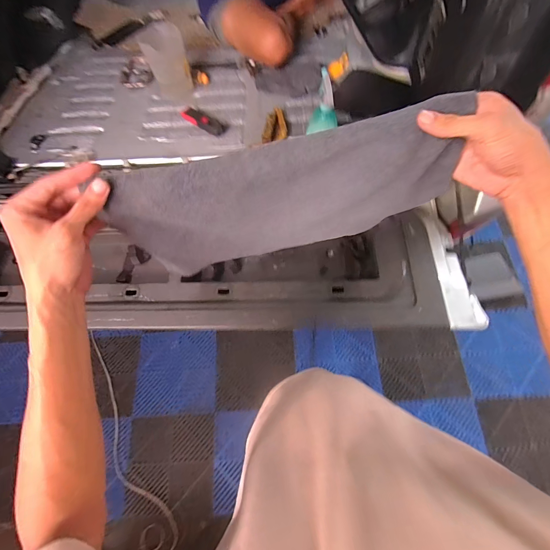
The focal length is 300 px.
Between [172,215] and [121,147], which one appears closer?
[172,215]

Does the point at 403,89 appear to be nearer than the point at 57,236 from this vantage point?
No

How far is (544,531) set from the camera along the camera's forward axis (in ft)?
0.782

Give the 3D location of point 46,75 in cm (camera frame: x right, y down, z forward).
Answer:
(-82.5, -72.0, 110.0)

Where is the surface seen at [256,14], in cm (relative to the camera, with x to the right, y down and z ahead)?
(-5.4, -75.8, 88.5)

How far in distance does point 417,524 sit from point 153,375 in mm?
1491

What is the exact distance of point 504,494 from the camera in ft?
0.958

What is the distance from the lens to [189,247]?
419 mm

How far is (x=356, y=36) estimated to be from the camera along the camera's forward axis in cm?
109.5

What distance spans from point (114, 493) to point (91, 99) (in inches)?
61.11

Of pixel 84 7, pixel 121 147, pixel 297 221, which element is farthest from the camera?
pixel 84 7

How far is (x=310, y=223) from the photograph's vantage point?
43.6 cm

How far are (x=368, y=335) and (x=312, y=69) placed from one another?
44.80 inches

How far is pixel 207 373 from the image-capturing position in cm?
149.2

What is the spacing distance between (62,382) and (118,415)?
1.366 m

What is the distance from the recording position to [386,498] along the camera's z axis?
0.275 m

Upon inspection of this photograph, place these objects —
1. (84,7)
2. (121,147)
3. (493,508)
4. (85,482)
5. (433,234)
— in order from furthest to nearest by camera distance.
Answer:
(84,7), (121,147), (433,234), (85,482), (493,508)

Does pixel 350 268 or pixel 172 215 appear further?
pixel 350 268

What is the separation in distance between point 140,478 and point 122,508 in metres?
0.114

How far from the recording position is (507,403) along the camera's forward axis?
1.375 meters

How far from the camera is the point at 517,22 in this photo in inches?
20.73

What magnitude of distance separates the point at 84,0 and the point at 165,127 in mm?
725

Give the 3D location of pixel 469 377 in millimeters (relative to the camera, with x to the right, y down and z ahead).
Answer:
(930, 488, 1452)
